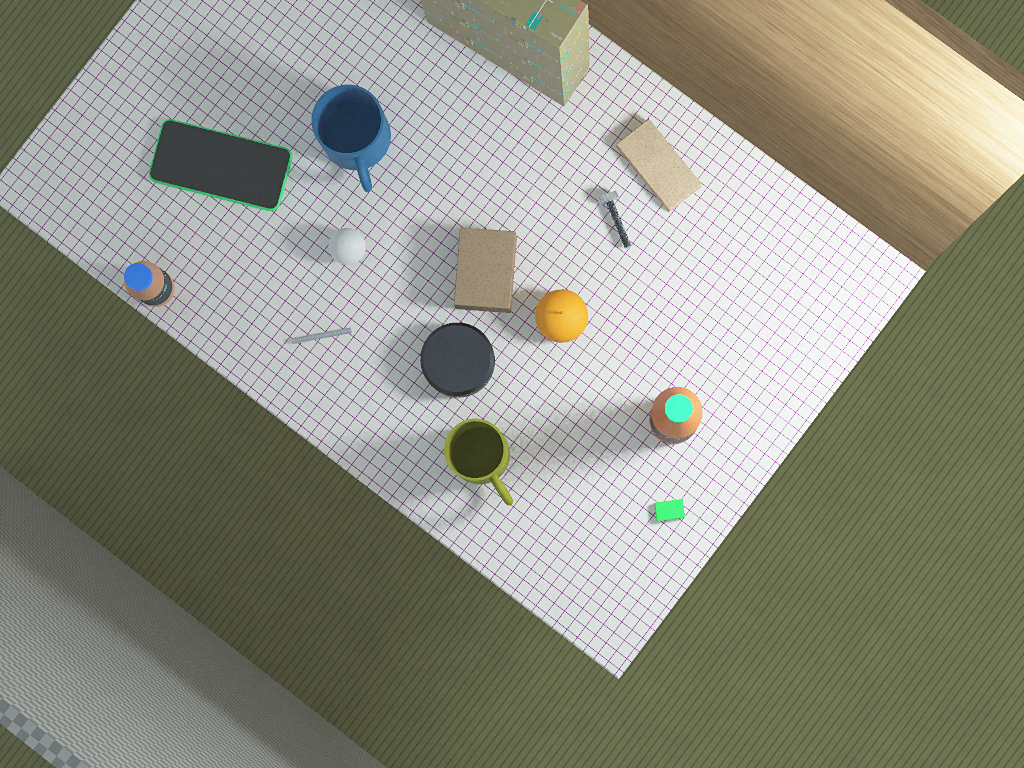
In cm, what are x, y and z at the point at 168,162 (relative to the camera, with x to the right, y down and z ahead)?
(-40.3, -26.0, 261.2)

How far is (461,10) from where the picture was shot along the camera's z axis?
243.8 centimetres

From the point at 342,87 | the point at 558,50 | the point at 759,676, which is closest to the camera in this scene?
the point at 558,50

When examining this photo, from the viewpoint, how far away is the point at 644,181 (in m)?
2.590

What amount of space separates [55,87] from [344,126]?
108.1cm

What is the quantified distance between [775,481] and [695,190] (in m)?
0.955

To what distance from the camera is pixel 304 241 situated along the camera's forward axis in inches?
102.59

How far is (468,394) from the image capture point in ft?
8.390

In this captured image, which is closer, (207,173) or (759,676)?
(207,173)

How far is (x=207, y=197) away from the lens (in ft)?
8.580

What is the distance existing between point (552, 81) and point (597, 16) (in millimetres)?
472

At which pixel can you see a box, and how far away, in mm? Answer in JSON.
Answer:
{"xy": [485, 270], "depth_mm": 2551}

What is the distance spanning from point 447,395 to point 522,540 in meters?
0.188

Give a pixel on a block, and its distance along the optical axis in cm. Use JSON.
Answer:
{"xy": [669, 510], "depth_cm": 255.0}

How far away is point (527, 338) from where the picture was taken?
8.481ft

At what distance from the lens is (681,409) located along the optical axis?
239.3 cm

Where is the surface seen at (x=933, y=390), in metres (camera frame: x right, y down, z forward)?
(0.652, 0.010, 3.440)

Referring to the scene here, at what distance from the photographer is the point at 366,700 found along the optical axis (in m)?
3.434

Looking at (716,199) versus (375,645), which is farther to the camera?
(375,645)
